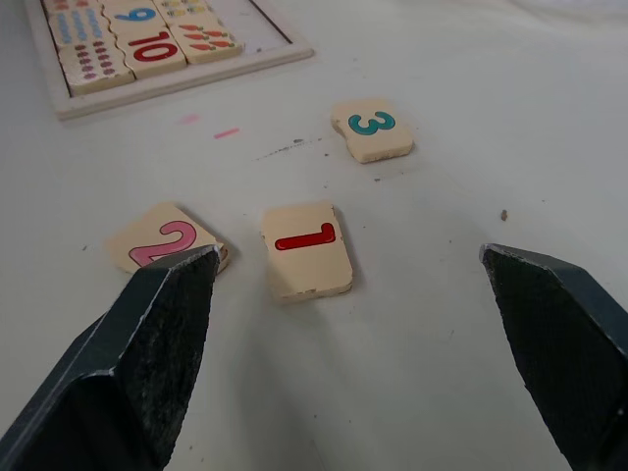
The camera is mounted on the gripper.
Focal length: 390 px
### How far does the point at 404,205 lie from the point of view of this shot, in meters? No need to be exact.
0.15 meters

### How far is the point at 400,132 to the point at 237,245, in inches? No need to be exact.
3 inches

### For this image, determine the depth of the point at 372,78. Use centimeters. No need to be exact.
20 centimeters

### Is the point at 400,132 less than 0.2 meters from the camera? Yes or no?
Yes

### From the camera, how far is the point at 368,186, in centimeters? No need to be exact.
15 centimeters

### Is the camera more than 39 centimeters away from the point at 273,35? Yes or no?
No

